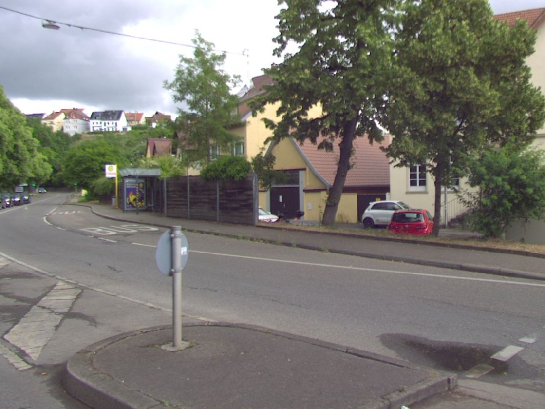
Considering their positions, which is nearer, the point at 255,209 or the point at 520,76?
the point at 520,76

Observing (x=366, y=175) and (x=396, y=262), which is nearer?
(x=396, y=262)

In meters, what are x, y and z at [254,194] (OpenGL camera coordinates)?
(-0.63, 0.39, -19.09)

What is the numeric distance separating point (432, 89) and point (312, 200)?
2087 centimetres

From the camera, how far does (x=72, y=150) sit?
200ft

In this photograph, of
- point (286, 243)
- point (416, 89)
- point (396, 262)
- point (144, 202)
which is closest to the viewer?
point (396, 262)

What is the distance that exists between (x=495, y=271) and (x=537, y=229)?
494 cm

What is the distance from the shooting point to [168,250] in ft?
46.2

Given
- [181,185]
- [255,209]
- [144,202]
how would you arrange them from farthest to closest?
1. [144,202]
2. [181,185]
3. [255,209]

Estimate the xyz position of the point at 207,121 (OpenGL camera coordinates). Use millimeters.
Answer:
(-2854, 3592, -22045)

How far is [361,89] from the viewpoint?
49.4ft

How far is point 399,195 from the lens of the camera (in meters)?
29.1

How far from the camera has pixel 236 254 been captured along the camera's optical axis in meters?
12.6

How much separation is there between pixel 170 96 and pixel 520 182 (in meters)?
16.6

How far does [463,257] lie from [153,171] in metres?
25.1

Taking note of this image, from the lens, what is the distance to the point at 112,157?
60.1 metres

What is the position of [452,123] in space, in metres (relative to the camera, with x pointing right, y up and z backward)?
(4.57, 2.00, -11.83)

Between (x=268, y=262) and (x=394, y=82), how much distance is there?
546 cm

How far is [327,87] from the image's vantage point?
55.3 feet

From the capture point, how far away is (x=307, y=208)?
110 feet

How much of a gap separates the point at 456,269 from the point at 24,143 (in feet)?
251

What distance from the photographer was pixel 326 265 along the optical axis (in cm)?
1044

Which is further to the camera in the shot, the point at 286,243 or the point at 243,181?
the point at 243,181
